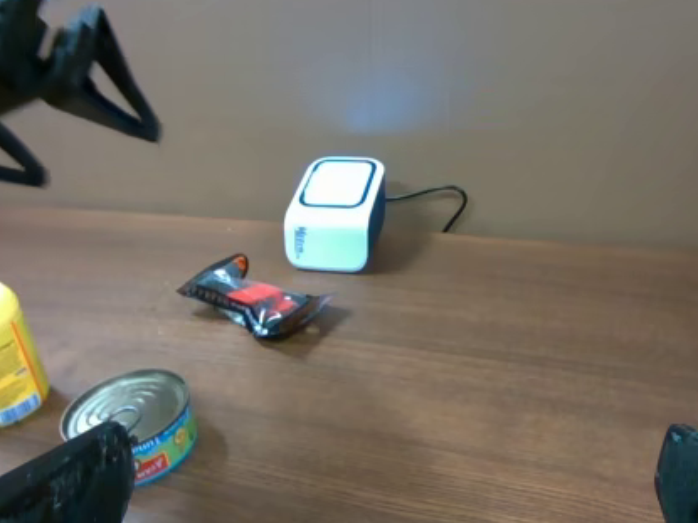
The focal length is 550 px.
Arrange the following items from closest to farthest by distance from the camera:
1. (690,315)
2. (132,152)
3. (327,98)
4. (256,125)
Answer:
(690,315), (327,98), (256,125), (132,152)

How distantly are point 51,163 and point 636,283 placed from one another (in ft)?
2.553

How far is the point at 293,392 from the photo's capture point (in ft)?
1.319

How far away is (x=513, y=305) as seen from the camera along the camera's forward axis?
48.3 cm

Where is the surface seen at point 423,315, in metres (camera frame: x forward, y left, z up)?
(0.479, -0.066, -0.047)

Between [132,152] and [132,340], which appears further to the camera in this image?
[132,152]

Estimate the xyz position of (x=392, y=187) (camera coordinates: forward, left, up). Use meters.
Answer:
(0.650, -0.054, 0.088)

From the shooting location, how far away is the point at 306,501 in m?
0.313

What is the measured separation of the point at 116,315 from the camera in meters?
0.524

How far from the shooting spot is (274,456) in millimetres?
348

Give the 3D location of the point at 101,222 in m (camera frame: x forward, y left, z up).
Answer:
(0.752, 0.326, 0.052)

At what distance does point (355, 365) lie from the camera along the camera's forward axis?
0.424 meters

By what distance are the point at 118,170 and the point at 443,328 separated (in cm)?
53.6

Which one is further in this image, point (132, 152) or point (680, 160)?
point (132, 152)

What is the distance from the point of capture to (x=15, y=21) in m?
0.294

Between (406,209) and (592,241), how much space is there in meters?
0.219

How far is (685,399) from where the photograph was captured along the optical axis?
0.355 metres

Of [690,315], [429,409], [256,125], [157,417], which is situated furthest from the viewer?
[256,125]

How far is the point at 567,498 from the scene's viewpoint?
29.6 centimetres

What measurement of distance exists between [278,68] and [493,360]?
1.369 feet

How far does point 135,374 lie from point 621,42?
514mm

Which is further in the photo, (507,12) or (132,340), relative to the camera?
(507,12)

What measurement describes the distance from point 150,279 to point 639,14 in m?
0.551
